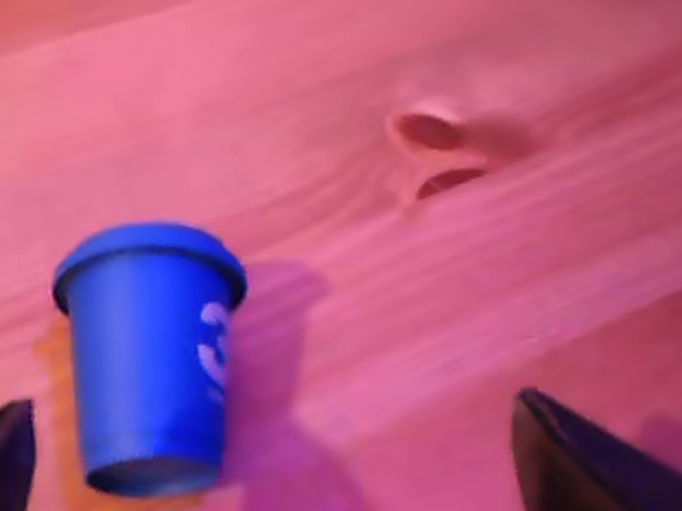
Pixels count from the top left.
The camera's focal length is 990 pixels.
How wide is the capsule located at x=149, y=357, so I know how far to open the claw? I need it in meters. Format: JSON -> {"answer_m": 0.027}
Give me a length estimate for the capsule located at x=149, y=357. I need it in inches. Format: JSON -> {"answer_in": 1.9}
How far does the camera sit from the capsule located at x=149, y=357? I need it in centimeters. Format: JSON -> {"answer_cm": 17.0}
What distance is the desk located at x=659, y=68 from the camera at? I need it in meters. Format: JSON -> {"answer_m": 0.264}
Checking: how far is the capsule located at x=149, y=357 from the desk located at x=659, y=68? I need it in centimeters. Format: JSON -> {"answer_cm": 17.1}
